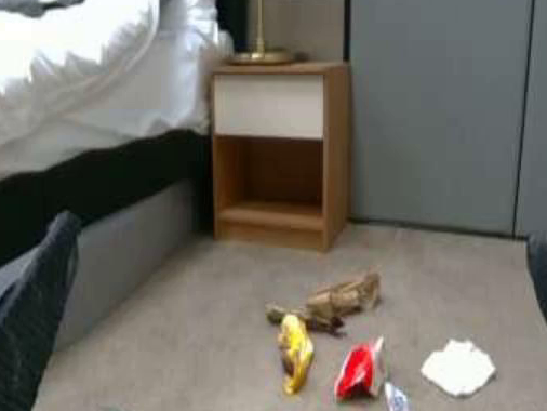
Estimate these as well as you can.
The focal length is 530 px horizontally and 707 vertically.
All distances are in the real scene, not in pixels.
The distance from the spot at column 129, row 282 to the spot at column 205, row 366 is 0.39 metres.
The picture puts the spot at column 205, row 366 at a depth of 1.07 metres.
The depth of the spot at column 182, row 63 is 1.49 metres.
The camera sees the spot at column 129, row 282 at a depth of 1.37 metres.
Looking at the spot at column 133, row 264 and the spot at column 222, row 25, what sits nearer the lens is the spot at column 133, row 264.
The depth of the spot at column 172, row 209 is 1.59 metres.
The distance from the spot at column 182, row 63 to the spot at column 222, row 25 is 0.38 metres.
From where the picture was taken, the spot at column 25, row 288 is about 0.10 metres away.
